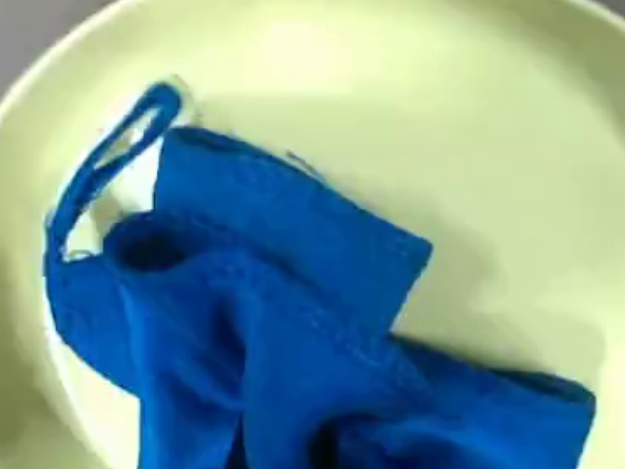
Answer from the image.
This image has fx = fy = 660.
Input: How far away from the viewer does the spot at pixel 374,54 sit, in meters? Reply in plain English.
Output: The depth of the spot at pixel 374,54 is 0.127 meters.
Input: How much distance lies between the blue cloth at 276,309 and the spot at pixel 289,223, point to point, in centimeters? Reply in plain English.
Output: The vector from the blue cloth at 276,309 to the spot at pixel 289,223 has a length of 1.9 centimeters.
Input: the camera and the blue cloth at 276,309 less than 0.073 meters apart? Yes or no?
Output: No.
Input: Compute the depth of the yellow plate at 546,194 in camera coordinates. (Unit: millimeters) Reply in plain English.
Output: Measured from the camera, the yellow plate at 546,194 is 135 millimeters away.
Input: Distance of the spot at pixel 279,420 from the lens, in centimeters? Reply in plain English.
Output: The estimated depth of the spot at pixel 279,420 from the camera is 12.0 centimeters.
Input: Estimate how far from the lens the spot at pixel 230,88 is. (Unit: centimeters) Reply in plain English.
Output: The camera is separated from the spot at pixel 230,88 by 13.3 centimeters.
